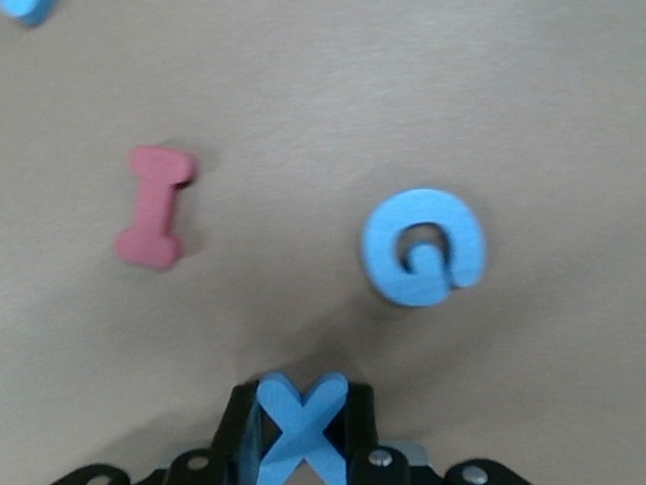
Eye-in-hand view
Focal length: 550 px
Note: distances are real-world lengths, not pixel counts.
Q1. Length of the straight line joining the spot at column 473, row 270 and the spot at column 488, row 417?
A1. Estimated: 44 mm.

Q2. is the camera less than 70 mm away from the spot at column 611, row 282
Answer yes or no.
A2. No

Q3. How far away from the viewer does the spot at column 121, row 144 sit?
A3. I'd estimate 155 mm.

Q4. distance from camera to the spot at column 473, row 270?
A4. Looks like 147 mm.

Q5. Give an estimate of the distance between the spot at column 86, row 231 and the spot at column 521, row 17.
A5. The distance is about 135 mm.

